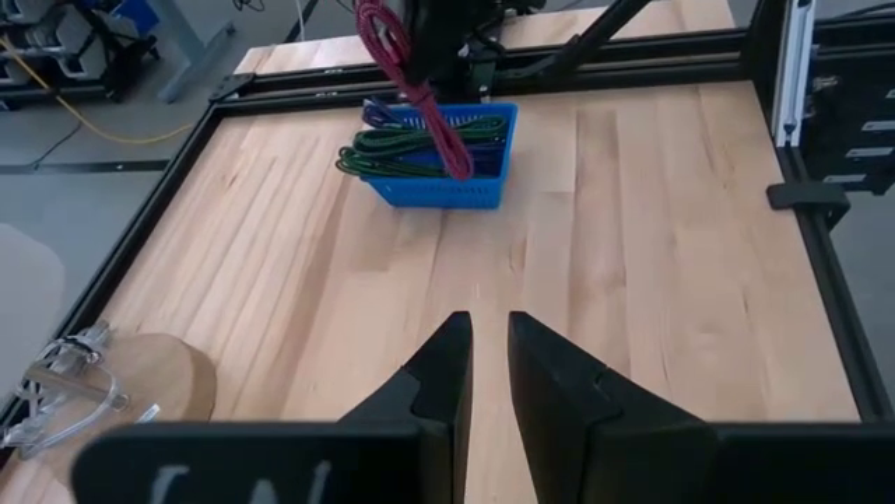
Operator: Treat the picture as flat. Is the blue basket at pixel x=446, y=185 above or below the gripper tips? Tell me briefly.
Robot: In the picture, the blue basket at pixel x=446, y=185 is above the gripper tips.
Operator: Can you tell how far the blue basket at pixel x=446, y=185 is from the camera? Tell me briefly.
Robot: Around 17.8 in.
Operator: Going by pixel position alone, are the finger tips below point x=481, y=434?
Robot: No.
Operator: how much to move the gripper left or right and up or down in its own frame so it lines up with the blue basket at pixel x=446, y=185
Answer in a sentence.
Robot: Move the gripper 0.6 in left and 1.3 in down.
